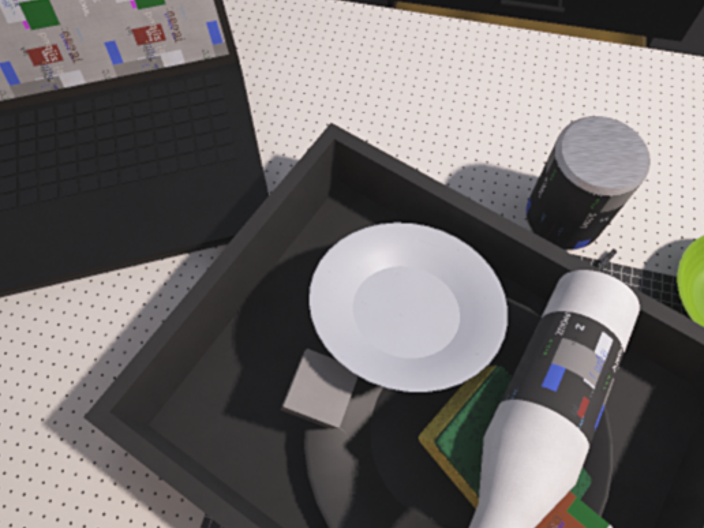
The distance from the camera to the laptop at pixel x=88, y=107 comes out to 594mm.
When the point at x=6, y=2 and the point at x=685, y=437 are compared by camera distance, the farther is the point at x=6, y=2.
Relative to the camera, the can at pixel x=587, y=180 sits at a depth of 421mm.
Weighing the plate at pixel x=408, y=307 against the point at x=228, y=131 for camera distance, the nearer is the plate at pixel x=408, y=307.
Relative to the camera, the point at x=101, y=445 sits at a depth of 475mm.
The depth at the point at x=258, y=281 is 513mm.
